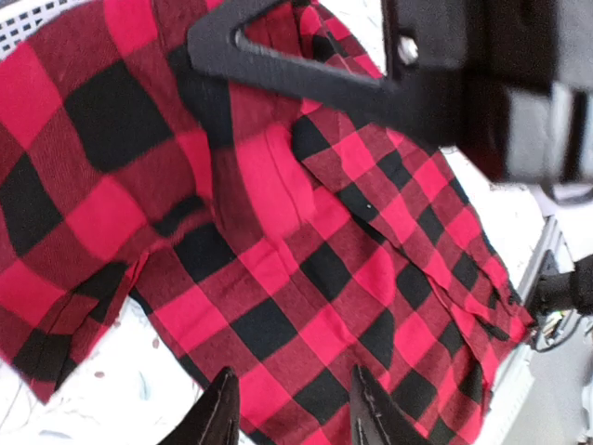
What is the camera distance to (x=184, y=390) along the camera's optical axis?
197mm

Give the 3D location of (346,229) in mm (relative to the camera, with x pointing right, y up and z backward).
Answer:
(45, -6, -283)

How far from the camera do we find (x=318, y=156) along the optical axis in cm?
27.2

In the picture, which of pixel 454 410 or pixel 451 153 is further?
pixel 451 153

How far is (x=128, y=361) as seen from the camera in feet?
0.614

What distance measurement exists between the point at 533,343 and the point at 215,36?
0.532 meters

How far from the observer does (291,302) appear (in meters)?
0.244

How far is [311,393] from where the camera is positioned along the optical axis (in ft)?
0.756

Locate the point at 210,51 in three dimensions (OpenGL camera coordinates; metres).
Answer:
(-0.025, 0.049, -0.080)

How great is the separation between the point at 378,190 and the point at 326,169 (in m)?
0.056

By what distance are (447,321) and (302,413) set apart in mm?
177

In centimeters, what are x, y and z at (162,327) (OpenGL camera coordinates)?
(-9.5, -7.5, -20.3)

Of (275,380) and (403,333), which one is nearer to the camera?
(275,380)

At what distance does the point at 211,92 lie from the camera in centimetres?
9.1

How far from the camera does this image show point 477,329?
307 millimetres

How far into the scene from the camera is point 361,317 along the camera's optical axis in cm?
25.8

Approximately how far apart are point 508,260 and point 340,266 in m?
0.303

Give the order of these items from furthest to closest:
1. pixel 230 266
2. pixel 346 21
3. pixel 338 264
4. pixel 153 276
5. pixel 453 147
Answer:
pixel 346 21 → pixel 338 264 → pixel 230 266 → pixel 153 276 → pixel 453 147

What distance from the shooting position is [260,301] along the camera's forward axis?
9.29 inches

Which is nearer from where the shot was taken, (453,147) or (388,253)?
(453,147)

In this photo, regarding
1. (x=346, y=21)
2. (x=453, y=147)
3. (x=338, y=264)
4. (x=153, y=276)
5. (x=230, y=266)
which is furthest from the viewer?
(x=346, y=21)

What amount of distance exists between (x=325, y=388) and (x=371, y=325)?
66mm

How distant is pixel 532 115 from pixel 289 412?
0.248 meters
